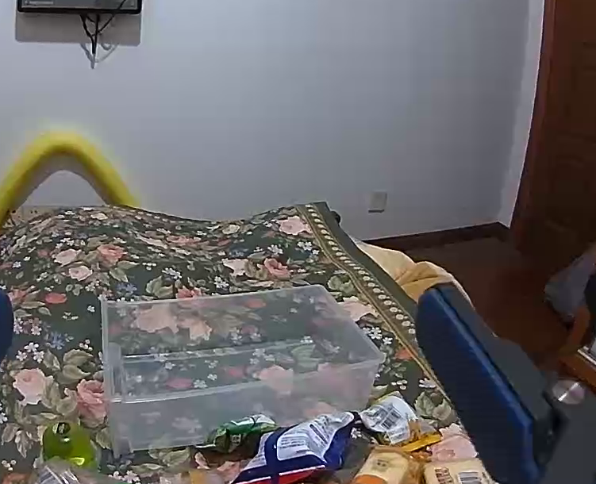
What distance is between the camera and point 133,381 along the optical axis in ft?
1.57

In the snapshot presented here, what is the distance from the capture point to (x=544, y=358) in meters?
1.52

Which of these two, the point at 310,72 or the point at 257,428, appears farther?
the point at 310,72

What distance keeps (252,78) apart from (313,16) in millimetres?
322

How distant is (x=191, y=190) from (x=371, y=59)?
0.84 meters

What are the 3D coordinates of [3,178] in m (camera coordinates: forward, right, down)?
(1.376, -0.953, -0.176)

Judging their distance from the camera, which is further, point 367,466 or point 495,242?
point 495,242

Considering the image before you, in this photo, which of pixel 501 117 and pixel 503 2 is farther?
pixel 501 117

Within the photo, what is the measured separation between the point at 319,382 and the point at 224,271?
32.9 centimetres

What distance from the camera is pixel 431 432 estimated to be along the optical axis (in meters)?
0.43

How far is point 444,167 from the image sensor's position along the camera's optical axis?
215.4 centimetres

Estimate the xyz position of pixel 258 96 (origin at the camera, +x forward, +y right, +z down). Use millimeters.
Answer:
(1640, -133, -504)

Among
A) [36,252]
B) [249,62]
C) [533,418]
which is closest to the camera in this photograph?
[533,418]

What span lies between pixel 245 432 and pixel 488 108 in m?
2.12

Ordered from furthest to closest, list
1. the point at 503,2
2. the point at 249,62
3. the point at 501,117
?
the point at 501,117 → the point at 503,2 → the point at 249,62

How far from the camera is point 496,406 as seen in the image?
89 mm

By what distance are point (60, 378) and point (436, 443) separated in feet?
1.24

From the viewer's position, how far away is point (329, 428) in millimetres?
378

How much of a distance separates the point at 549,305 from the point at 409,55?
1.18 meters

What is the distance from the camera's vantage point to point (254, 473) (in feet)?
1.13

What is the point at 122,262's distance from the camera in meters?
0.65

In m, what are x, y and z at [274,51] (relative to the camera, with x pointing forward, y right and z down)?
(1.594, -0.072, -0.654)

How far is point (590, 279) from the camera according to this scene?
129 millimetres
